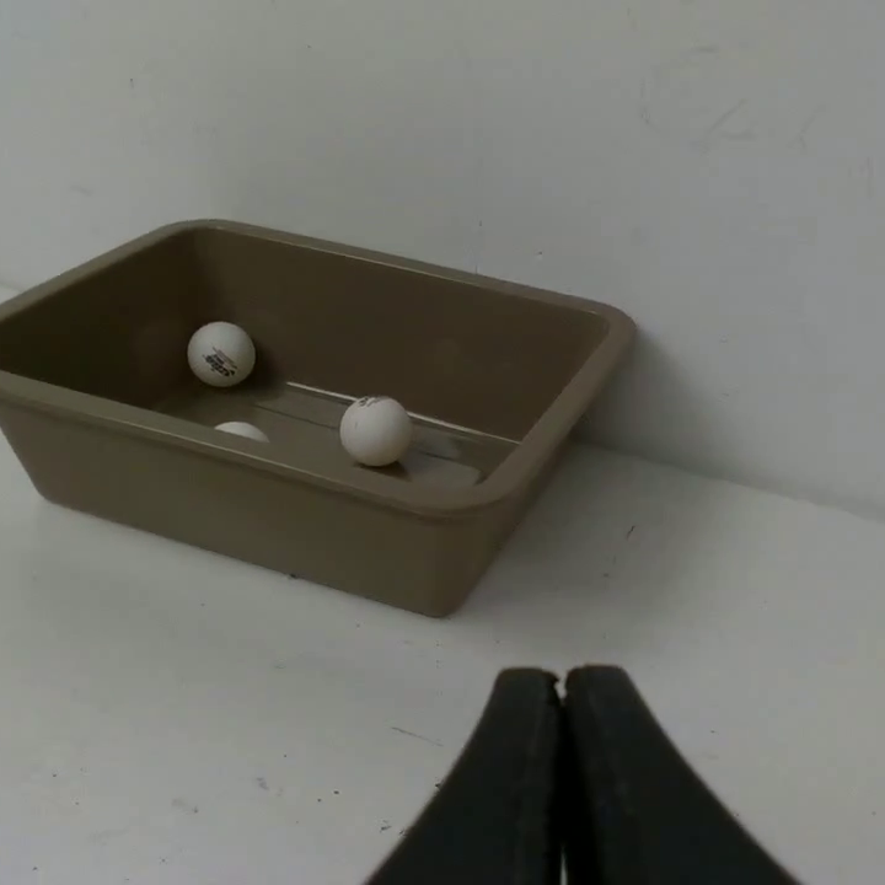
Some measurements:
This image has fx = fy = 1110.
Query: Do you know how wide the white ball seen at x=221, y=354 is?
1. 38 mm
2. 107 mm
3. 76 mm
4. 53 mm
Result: 1.
